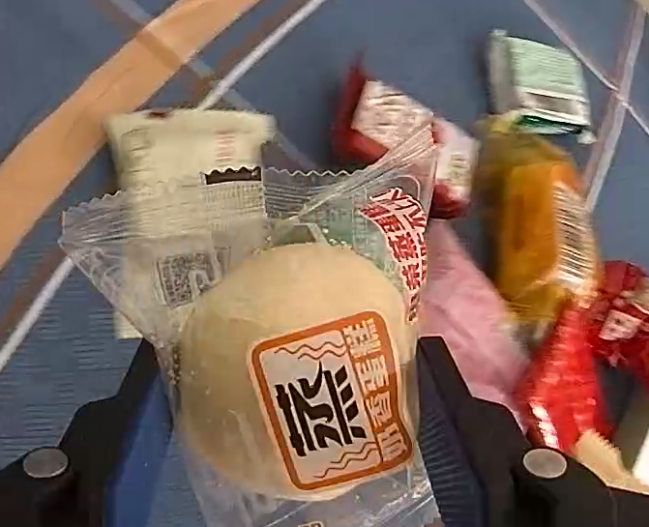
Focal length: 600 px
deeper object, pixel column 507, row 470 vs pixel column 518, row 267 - pixel column 518, row 267
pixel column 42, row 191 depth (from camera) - 8 in
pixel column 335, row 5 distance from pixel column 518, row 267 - 6 in
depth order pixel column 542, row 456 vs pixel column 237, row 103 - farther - pixel column 237, row 103
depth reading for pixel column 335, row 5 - 12 in
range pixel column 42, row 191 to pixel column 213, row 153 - 3 in
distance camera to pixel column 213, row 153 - 9 in
